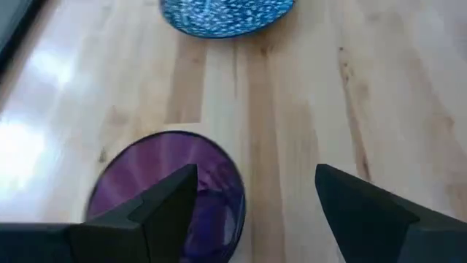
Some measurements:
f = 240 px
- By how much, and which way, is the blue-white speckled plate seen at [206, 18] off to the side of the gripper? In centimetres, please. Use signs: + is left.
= +5.4
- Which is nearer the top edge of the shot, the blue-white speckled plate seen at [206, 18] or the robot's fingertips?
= the blue-white speckled plate seen at [206, 18]
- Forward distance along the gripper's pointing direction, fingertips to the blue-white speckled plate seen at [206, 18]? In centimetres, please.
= 29.5
